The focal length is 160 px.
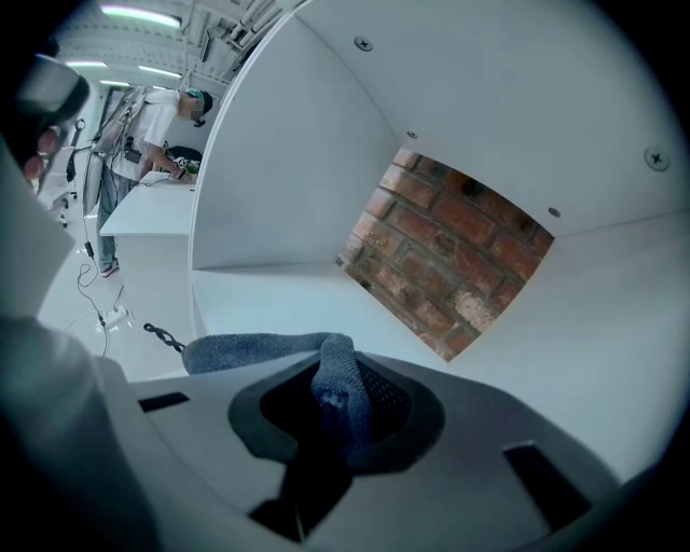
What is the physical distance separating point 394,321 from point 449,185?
25.9 cm

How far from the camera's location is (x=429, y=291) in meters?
0.29

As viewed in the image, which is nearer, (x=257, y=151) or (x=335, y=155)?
(x=257, y=151)

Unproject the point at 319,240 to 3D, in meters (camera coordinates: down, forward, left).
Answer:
(-0.046, 0.234, 0.035)

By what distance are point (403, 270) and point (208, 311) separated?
0.31 meters

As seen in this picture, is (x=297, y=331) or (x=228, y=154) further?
(x=297, y=331)

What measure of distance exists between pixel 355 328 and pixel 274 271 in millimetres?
120

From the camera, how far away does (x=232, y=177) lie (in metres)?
0.10

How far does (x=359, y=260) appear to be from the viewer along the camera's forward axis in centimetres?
37.0

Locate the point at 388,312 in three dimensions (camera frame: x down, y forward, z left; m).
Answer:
(0.066, 0.258, -0.074)

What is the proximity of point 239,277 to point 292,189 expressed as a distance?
0.11 metres

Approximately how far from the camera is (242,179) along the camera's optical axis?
11.0 cm

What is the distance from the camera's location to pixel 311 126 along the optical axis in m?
0.12

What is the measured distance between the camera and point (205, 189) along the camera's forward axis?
0.307ft

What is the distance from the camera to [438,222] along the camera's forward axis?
26.5 centimetres

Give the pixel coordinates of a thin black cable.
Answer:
[163,337]

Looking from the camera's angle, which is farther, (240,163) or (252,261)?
(252,261)

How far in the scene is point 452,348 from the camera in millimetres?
265
